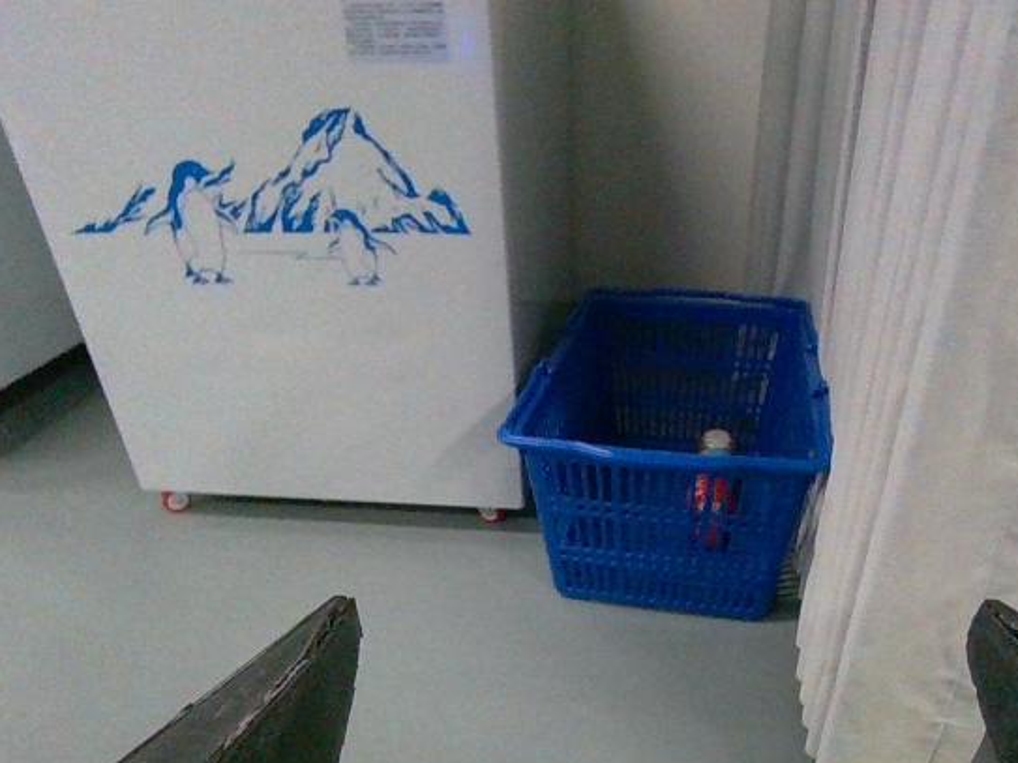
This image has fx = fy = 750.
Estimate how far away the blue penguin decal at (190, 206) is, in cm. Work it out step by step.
Real span ~ 12.6 cm
Opposite edges: (186, 275), (193, 161)
Apparent span = sqrt((193 - 186)**2 + (275 - 161)**2) = 114 px
Distance from the camera = focal length * real span / apparent span = 750 * 12.6 / 114 = 82.9 cm
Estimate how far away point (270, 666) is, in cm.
8.3
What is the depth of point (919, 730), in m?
0.583
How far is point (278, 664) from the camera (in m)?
0.083
